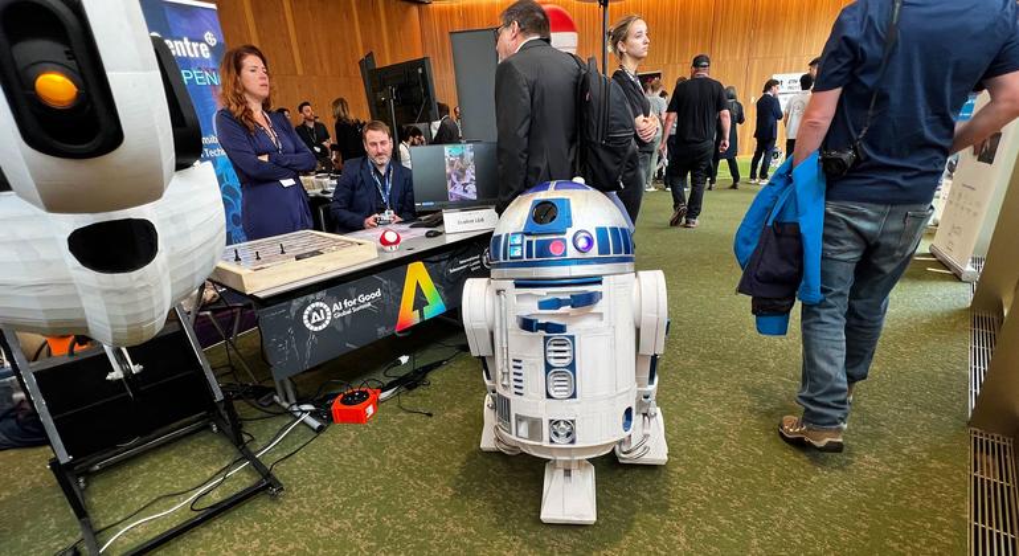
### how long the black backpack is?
The maximum extent of the black backpack is roughly 0.55 metres.

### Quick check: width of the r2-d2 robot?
The estimated width of the r2-d2 robot is 0.56 metres.

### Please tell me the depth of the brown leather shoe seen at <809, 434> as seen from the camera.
Measured from the camera, the brown leather shoe seen at <809, 434> is 2.03 metres away.

